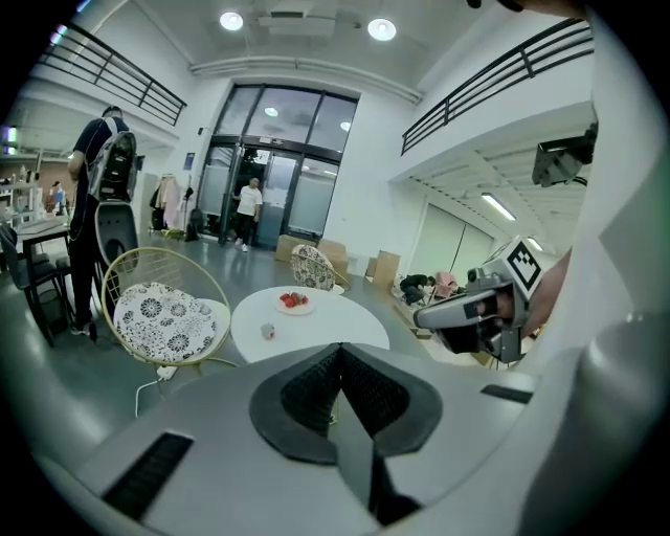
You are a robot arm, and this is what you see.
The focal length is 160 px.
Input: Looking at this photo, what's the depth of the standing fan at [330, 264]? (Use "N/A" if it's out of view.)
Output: N/A
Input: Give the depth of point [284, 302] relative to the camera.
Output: Around 0.5 m.
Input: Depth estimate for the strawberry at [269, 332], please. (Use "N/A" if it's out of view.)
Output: Around 0.4 m.
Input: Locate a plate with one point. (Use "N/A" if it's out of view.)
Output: [295, 311]
